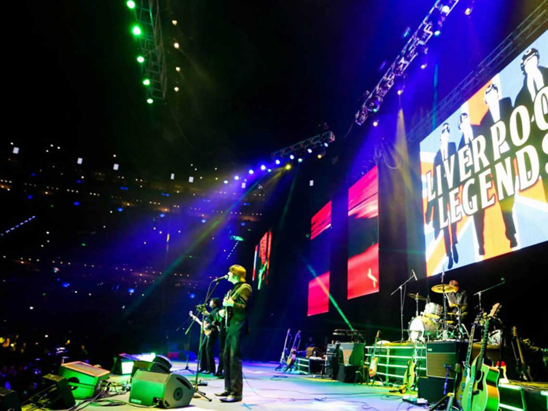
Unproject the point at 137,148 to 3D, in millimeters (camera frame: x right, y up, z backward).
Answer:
(-7102, 2948, -19379)

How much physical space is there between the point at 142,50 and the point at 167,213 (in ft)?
51.9

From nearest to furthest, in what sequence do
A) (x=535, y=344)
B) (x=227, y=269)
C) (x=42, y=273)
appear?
(x=535, y=344)
(x=42, y=273)
(x=227, y=269)

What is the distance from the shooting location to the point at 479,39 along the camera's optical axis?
6885 millimetres

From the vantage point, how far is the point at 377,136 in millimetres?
10170

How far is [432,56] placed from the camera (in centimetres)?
803

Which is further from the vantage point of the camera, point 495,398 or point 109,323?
point 109,323

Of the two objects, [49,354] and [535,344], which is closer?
[535,344]

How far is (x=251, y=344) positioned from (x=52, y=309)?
11487mm

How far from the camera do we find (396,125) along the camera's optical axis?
9936mm

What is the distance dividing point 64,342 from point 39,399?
12.8 metres

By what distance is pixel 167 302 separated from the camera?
82.6 feet

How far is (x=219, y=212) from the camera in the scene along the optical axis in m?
25.1

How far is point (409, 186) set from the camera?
9076 millimetres

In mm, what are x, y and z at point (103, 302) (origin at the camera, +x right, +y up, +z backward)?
(-10388, -5925, -22600)

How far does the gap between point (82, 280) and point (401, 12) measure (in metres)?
23.3

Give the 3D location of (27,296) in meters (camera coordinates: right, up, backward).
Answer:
(-13.38, -4.92, -20.15)

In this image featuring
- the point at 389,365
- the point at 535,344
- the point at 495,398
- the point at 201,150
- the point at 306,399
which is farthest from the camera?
the point at 201,150

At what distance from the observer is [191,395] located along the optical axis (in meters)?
3.79

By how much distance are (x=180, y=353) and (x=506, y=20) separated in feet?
45.1

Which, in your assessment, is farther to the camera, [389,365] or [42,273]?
[42,273]

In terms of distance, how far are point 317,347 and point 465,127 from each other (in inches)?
274

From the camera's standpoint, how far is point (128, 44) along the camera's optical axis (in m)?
10.4
